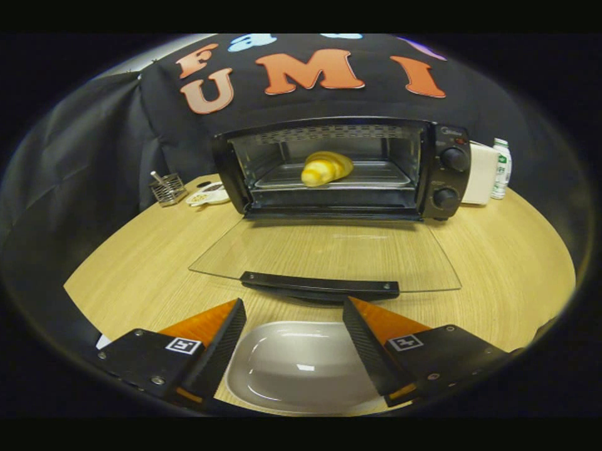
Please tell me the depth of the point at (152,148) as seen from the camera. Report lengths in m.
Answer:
Looks like 0.596 metres.
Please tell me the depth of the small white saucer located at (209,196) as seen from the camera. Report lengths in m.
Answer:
Looks like 0.432 metres.
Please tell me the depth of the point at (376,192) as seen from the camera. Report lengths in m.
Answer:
Looks like 0.267 metres.
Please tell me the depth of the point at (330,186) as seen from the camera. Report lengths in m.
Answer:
Looks like 0.280 metres.
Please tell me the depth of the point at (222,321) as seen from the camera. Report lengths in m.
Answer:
Looks like 0.086 metres.
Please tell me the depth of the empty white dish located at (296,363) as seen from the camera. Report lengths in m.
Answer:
Looks like 0.123 metres.
